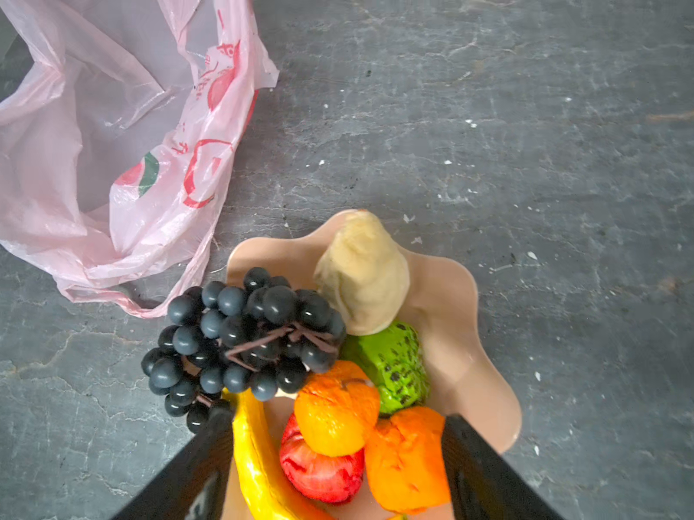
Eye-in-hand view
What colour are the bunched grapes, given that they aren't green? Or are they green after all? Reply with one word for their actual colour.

Black

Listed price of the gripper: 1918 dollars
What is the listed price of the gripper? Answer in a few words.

1918 dollars

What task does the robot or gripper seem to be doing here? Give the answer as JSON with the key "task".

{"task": "moving fruit and vegetable items between a plate and a plastic bag"}

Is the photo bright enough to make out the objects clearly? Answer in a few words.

Yes, it's well lit

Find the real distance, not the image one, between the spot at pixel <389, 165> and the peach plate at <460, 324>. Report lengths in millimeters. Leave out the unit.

176

